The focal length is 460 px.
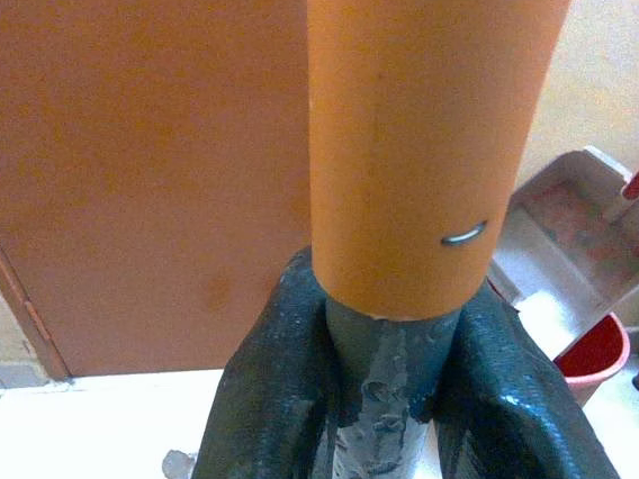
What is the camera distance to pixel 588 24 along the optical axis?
662mm

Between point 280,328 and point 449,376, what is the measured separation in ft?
0.088

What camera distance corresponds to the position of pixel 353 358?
0.068 m

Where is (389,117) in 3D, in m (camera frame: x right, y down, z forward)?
(0.009, -0.016, 0.061)

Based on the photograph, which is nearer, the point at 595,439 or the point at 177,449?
the point at 595,439

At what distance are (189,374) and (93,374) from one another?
0.688ft

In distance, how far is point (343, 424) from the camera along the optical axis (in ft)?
0.258

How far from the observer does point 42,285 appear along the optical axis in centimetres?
87.2

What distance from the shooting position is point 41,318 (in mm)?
910

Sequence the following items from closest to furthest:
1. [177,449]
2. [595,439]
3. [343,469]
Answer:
[595,439] < [343,469] < [177,449]

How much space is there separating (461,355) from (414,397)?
0.011m

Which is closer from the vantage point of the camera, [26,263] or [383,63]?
[383,63]

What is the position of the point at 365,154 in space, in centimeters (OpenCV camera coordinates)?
(0.6, -1.2, 6.4)

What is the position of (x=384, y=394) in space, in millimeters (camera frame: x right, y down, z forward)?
(10, 24, 71)

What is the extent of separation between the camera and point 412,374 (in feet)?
0.221

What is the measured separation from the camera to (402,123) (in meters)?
0.061

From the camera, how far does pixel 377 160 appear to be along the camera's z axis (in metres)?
0.064

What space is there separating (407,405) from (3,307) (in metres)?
1.044

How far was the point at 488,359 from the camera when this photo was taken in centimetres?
6.2

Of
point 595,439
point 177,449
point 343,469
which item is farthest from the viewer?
point 177,449

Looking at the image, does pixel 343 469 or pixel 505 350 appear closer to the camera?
pixel 505 350
